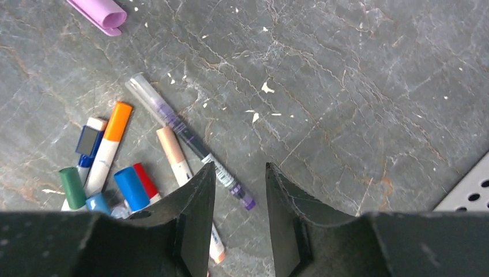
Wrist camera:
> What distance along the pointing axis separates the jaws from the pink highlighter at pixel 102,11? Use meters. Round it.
0.09 m
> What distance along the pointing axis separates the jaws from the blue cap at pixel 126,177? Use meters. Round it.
0.01 m
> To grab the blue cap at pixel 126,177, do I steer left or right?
left
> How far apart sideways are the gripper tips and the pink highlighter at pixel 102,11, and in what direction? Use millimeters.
95 mm to the left
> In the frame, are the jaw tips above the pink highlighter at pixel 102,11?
no
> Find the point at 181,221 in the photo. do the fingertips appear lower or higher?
higher
